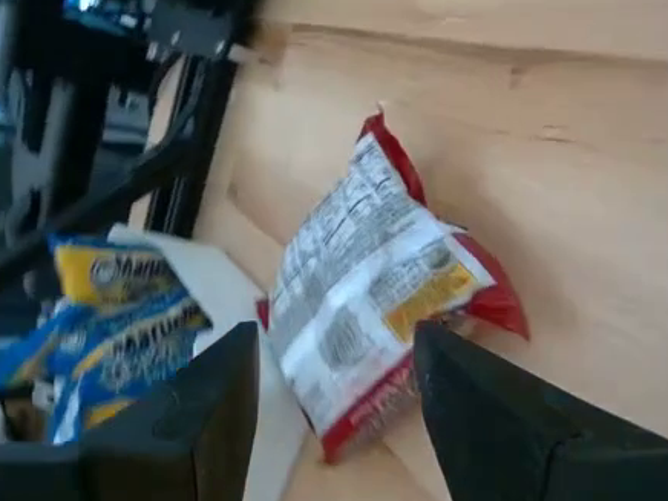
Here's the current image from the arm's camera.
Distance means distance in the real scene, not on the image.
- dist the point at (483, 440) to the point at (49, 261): 38.9 centimeters.
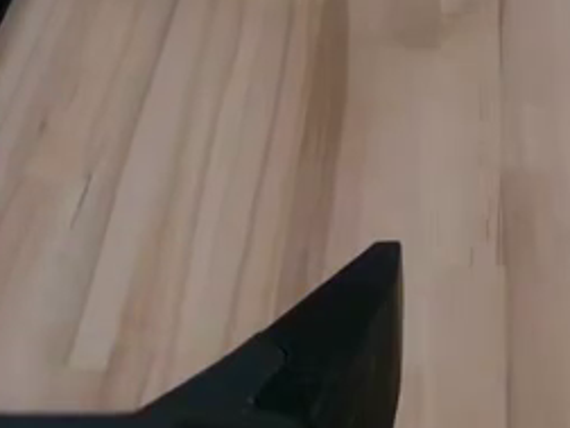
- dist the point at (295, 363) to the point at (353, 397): 0.7 centimeters.
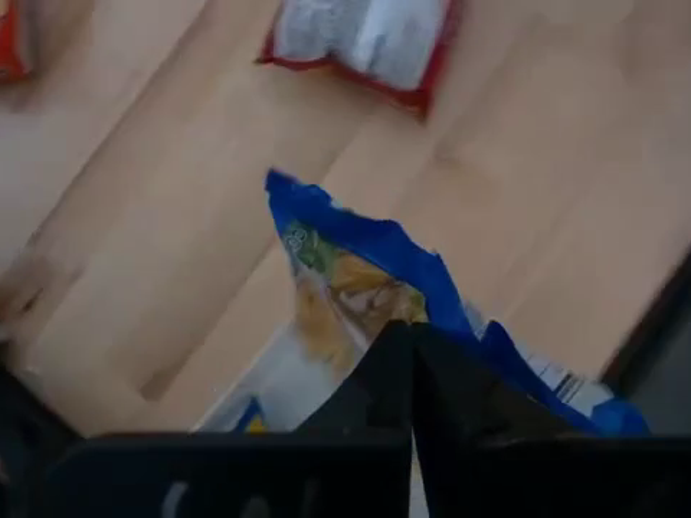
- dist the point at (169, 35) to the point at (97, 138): 8.2 centimeters.
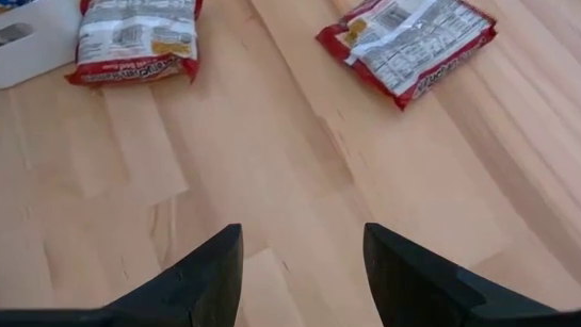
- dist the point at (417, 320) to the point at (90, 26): 37.6 centimeters.
